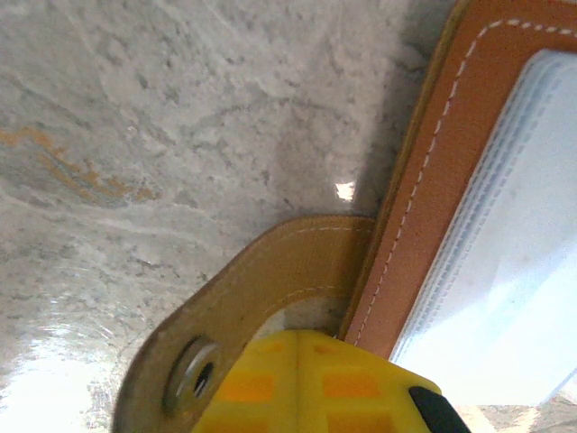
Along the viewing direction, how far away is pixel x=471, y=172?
61 mm
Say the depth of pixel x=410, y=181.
61 mm
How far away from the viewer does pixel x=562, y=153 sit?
61 mm
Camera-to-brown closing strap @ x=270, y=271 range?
67 mm
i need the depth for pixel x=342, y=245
72 mm
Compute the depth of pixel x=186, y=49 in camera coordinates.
51 mm
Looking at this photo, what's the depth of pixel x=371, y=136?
63 mm
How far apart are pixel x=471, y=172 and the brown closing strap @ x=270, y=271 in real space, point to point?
40 mm
